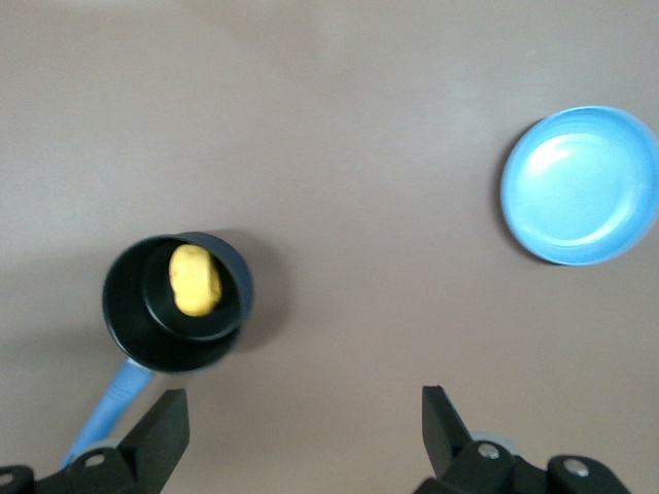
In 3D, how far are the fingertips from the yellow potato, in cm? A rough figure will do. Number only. 36
